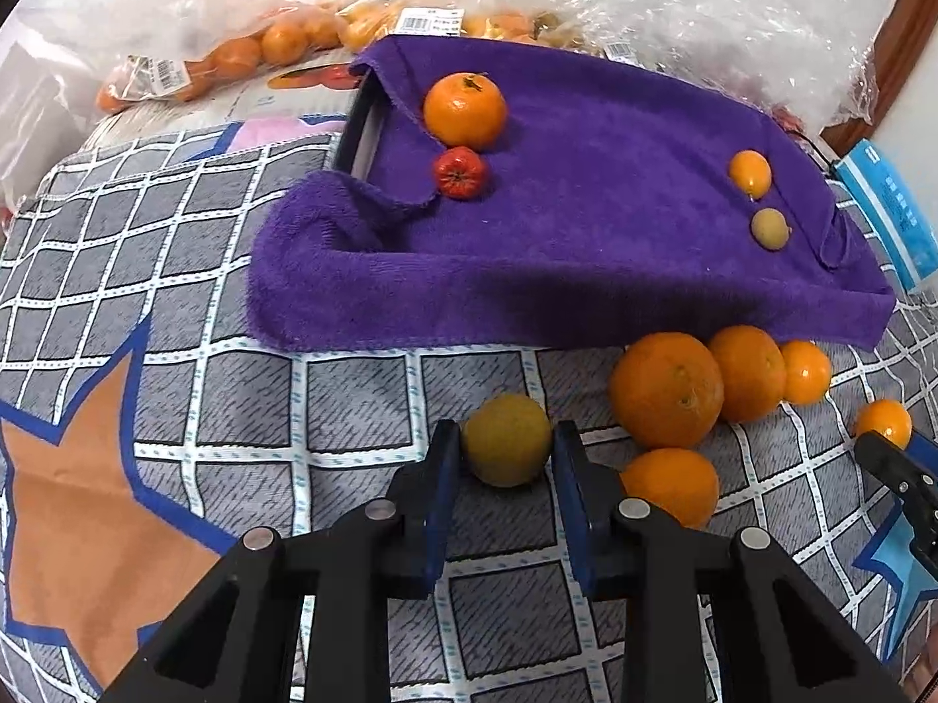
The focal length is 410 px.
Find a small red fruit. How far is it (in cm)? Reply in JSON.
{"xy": [462, 172], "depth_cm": 16.5}
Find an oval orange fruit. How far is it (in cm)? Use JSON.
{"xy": [675, 480], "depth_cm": 10.8}
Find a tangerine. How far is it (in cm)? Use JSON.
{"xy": [664, 387], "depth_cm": 12.0}
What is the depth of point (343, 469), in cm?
11.4
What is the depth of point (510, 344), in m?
0.15
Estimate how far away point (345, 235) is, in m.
0.12
